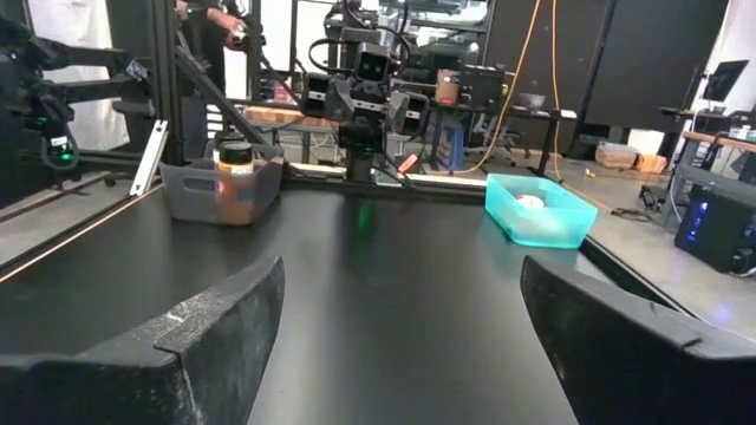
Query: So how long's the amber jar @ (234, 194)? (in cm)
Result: 11.6 cm
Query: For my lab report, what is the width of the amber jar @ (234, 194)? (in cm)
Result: 4.5 cm
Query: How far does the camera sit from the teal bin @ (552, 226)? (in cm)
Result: 58.0 cm
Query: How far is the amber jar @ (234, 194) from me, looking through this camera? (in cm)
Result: 53.2 cm
